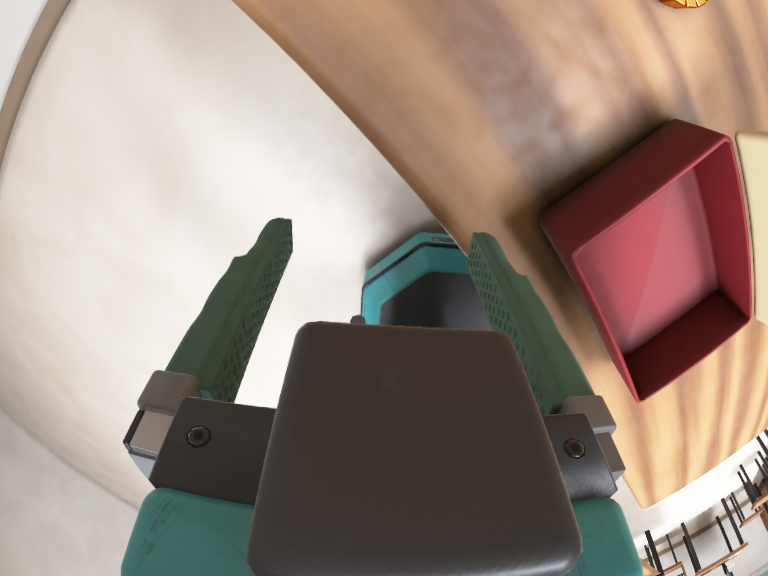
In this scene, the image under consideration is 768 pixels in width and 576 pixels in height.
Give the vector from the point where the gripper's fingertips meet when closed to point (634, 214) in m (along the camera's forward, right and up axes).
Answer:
(0.013, 0.147, 0.021)

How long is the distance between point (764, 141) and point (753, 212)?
0.048m

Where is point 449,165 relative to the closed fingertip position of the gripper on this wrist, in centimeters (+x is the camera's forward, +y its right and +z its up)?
(0.7, 3.3, 3.9)

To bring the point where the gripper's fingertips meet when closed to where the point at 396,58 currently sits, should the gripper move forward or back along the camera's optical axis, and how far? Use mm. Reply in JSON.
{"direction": "back", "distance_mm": 21}

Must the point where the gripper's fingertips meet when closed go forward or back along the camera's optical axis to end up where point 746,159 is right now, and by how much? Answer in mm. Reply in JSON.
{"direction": "back", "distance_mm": 56}

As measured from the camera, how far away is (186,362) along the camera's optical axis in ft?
0.267

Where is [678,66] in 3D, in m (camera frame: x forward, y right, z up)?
(0.134, 0.162, 0.122)

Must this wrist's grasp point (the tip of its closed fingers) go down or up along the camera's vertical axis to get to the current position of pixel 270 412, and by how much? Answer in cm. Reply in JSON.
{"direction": "down", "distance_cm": 4.4}

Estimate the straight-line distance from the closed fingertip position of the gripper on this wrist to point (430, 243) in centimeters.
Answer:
72.9

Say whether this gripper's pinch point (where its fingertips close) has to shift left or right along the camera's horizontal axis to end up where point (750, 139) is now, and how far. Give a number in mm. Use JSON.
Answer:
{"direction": "right", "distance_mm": 171}

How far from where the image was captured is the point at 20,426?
179.5 centimetres

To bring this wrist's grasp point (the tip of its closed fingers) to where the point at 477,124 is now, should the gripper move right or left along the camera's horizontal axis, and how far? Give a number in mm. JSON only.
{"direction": "right", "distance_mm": 46}

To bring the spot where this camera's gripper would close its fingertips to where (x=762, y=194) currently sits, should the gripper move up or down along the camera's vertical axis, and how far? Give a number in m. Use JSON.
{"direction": "up", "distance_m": 0.026}

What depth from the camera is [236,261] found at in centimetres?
12.4

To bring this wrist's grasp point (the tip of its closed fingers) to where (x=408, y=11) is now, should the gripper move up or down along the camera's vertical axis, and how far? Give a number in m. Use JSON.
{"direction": "up", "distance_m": 0.102}

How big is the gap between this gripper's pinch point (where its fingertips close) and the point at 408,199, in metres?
0.806

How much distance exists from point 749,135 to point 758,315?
0.139 meters

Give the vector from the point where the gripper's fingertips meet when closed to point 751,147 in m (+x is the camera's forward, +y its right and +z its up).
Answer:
(-0.063, 0.173, 0.044)

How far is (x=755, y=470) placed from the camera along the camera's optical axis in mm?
2390
